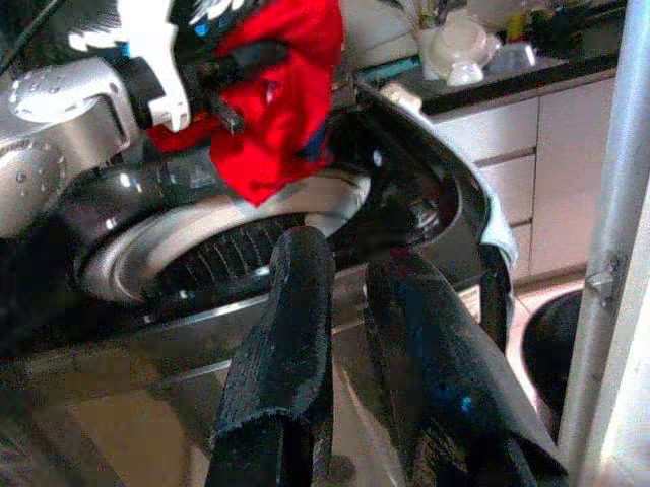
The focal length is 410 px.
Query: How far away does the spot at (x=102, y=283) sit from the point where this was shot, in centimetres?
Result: It's about 57.7 cm away.
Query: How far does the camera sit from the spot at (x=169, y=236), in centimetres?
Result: The camera is 62.3 cm from the spot at (x=169, y=236).
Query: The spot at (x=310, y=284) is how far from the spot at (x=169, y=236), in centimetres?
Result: It's about 59.5 cm.
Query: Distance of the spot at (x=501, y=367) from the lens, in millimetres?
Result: Approximately 61 mm.
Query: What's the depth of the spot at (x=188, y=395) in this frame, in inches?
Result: Looks like 14.2 in.
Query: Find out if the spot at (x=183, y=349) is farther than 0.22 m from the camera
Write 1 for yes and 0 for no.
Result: 1
